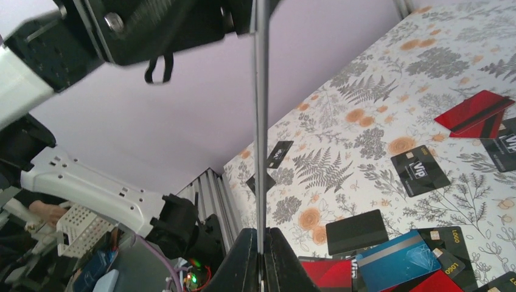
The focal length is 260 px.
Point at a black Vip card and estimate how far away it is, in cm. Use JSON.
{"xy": [283, 145], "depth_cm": 64.0}
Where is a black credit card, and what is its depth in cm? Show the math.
Position in the image: (357, 232)
Endpoints: (327, 240), (384, 225)
Size in pixels = sqrt((384 - 327)^2 + (240 - 225)^2) = 59 px
Actual size: about 8.3 cm
Depth = focal length * actual size / size in pixels = 260 * 8.3 / 59 = 36.6 cm
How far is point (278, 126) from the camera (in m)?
0.719
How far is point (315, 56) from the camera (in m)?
0.726
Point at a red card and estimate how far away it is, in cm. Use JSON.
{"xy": [486, 103], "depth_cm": 39.1}
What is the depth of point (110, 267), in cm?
70.7
